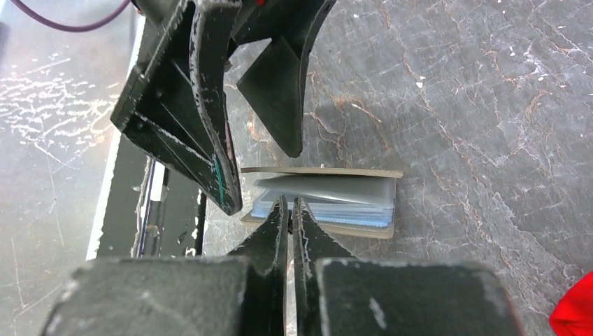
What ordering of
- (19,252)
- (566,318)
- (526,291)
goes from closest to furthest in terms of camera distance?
(566,318), (526,291), (19,252)

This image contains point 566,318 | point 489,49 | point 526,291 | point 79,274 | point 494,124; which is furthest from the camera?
point 489,49

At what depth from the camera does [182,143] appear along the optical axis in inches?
6.58

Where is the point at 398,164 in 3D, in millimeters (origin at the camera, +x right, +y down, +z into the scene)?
(86, -4, 252)

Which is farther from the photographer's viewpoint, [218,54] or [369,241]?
[369,241]

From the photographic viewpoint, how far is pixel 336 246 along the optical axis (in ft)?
0.28

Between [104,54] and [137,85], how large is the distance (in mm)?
356

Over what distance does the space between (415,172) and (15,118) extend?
0.53m

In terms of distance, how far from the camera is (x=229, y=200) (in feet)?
0.59

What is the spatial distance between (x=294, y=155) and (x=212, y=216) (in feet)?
0.33

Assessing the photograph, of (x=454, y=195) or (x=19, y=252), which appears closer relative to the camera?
(x=454, y=195)

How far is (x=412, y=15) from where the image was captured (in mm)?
300

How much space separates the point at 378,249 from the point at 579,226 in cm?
13.3

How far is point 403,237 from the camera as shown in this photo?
23.1cm

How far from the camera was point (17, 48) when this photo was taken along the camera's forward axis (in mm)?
490

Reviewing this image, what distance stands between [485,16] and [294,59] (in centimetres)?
19.9

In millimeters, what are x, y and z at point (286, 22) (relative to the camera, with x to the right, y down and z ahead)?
(-6, -98, 201)

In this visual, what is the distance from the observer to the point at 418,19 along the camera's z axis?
0.970 feet

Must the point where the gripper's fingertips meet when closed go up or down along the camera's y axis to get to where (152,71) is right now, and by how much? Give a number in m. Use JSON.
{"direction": "up", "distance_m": 0.060}

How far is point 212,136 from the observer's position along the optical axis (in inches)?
5.98

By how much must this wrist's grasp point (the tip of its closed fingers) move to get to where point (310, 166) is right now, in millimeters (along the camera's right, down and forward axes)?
(16, -19, 125)

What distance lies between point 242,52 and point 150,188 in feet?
0.60

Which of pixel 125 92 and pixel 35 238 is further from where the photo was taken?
pixel 35 238

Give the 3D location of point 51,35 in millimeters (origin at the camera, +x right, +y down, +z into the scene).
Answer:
(-386, -212, 475)

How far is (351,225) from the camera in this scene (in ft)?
0.62

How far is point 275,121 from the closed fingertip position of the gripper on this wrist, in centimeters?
11.0

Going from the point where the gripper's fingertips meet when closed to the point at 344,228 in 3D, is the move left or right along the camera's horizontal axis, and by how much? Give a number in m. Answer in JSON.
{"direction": "right", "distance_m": 0.033}
